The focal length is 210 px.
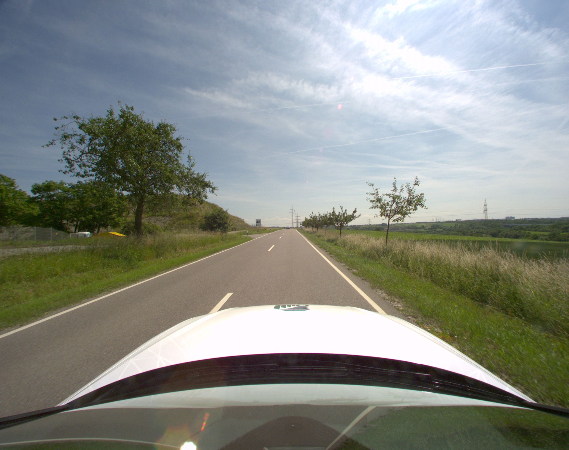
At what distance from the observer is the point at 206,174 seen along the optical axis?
15.2m

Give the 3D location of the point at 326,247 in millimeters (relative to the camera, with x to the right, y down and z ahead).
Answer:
(2551, 1550, 14219)

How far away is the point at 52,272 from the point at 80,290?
243 centimetres

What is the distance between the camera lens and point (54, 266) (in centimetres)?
670

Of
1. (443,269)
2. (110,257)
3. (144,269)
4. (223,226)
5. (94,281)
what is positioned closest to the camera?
(443,269)

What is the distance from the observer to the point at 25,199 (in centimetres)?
4253

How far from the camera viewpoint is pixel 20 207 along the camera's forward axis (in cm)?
4006

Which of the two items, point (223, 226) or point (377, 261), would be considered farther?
point (223, 226)

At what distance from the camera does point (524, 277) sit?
5182 millimetres

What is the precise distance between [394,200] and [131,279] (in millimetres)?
12352

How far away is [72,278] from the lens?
6576 millimetres

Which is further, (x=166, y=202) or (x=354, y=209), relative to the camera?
(x=354, y=209)

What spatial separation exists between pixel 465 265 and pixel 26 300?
35.9 ft

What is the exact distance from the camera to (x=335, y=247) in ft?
50.2

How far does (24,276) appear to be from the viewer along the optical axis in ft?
19.0

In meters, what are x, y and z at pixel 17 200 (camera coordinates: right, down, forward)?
(-51.35, -4.42, 40.39)

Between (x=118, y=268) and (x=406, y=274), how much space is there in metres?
10.5

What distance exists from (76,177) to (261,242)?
539 inches

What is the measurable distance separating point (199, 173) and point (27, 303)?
445 inches

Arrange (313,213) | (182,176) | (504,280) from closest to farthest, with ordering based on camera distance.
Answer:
(504,280), (182,176), (313,213)

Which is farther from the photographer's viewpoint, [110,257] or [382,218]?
[382,218]

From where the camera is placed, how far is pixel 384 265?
28.2 ft

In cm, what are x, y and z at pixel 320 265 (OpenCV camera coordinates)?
(123, 157, 818)
